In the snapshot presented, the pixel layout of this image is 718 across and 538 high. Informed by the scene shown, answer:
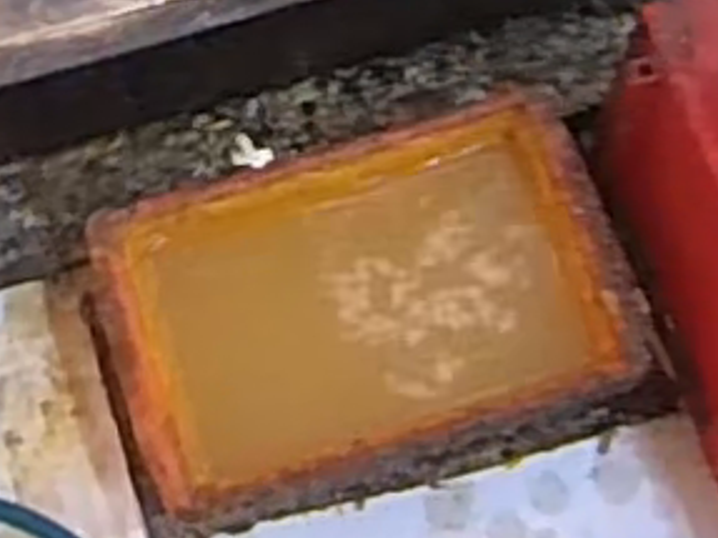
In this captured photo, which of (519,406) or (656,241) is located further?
(656,241)

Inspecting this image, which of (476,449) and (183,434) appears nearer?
(183,434)

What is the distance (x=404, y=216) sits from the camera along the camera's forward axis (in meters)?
0.584

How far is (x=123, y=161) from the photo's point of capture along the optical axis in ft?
2.148

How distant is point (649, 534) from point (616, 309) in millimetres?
105

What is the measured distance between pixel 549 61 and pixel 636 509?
219mm

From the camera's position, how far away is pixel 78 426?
24.16 inches

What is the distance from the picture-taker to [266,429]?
0.580 metres

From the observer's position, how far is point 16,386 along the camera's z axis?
0.621m

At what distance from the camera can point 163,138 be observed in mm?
663

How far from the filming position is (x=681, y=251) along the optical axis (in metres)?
0.578

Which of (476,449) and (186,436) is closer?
(186,436)

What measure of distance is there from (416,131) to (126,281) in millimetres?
137

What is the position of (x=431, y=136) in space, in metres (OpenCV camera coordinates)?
(0.031, -0.056, 0.594)

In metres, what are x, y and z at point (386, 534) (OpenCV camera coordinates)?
(0.012, 0.113, 0.595)

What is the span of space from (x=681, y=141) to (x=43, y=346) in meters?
0.291

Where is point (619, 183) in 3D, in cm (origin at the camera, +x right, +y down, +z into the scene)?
(11.4, -3.7, 61.3)

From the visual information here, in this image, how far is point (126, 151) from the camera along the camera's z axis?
65.8 cm

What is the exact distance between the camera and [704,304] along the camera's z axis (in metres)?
0.574

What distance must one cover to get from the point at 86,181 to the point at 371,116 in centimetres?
13.5

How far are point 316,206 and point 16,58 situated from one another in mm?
135
